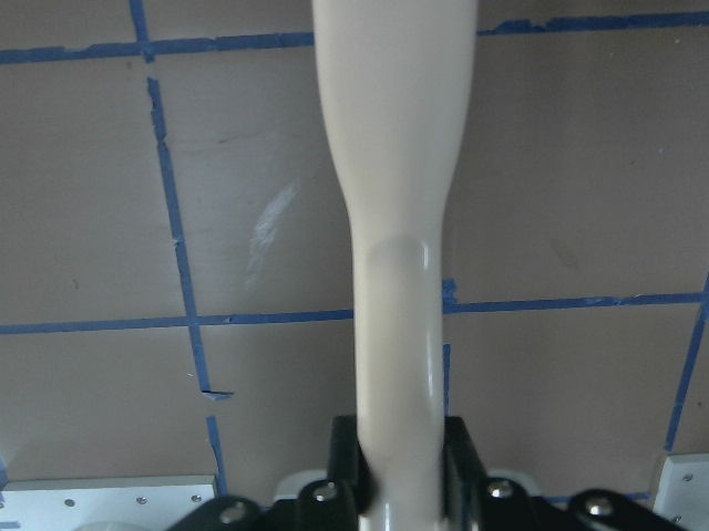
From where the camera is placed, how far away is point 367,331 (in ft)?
0.444

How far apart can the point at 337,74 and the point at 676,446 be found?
602 mm

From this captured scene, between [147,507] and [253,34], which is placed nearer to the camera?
[253,34]

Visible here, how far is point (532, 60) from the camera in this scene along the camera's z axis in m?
0.403

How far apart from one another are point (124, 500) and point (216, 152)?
0.399m

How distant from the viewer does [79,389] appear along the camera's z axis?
20.52 inches

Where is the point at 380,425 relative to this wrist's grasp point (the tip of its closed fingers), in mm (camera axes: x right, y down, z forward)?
(-6, -16, -25)

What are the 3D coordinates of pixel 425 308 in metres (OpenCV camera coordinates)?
(0.018, 0.011, 0.133)

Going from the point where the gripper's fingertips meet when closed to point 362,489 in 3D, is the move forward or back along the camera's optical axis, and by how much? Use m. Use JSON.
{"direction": "back", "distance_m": 0.022}

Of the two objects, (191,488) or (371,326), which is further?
(191,488)

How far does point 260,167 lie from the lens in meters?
0.435

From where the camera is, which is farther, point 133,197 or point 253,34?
point 133,197

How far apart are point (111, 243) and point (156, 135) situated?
110 mm

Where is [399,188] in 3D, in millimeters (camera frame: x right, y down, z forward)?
(10, -20, 128)

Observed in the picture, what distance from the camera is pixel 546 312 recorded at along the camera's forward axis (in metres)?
0.488

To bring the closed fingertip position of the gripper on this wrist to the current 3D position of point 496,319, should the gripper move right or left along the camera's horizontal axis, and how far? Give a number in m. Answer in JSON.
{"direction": "right", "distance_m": 0.120}

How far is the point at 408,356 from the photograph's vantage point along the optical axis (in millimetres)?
132

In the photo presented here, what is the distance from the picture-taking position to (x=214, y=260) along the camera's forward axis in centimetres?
46.7

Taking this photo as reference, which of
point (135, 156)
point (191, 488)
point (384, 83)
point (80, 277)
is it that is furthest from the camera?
point (191, 488)

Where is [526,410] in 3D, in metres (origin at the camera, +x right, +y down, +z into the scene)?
(0.175, 0.149, 0.531)

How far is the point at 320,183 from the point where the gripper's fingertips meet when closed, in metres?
0.312

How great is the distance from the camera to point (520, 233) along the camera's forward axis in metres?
0.458

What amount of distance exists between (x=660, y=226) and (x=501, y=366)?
0.193m

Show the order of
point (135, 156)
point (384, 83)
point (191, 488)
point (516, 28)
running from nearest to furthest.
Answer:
point (384, 83), point (516, 28), point (135, 156), point (191, 488)

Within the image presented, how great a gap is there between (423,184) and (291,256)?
13.63 inches

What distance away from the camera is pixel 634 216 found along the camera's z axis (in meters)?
0.452

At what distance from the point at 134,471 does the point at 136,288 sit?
22.5 cm
